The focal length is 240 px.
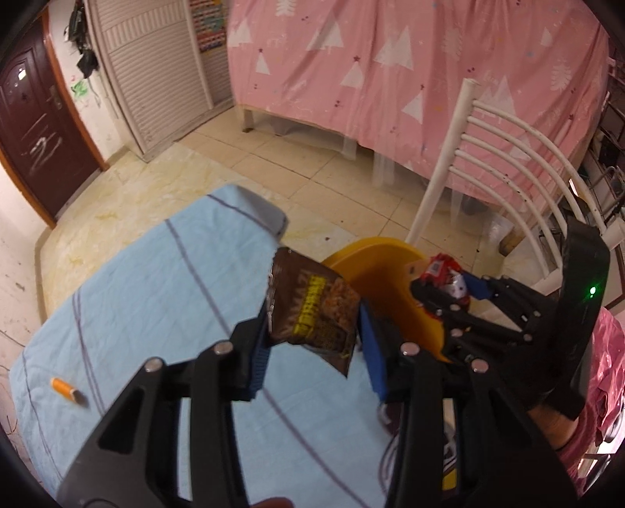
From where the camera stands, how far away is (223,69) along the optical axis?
5.418 feet

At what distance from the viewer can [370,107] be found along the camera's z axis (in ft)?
3.28

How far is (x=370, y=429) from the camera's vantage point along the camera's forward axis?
0.415 ft

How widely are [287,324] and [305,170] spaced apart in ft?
4.54

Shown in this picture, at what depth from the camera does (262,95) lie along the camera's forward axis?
1.29m

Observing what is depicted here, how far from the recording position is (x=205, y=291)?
0.609ft

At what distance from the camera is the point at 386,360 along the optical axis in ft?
0.24

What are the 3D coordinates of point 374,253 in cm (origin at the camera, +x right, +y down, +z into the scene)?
(8.7, 1.0, 35.3)

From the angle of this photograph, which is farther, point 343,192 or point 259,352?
point 343,192

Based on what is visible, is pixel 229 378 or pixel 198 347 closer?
pixel 229 378

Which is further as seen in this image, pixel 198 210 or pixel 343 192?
pixel 343 192

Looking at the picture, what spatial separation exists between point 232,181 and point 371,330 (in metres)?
1.45

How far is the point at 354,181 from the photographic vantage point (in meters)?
1.33

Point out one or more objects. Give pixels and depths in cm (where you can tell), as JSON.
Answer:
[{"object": "blue-clothed table", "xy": [157, 293], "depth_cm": 18.4}, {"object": "brown snack packet", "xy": [313, 309], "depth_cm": 10.0}, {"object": "white chair", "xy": [452, 142], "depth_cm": 35.7}, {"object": "small orange tube", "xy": [65, 389]}, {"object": "yellow bin", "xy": [375, 258], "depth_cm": 36.4}]

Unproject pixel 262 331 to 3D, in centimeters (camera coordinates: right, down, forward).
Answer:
(-2.1, 3.4, 9.1)

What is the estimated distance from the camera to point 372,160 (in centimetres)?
142.6

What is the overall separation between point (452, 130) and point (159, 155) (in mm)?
2088

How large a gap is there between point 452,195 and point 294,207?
0.80 m
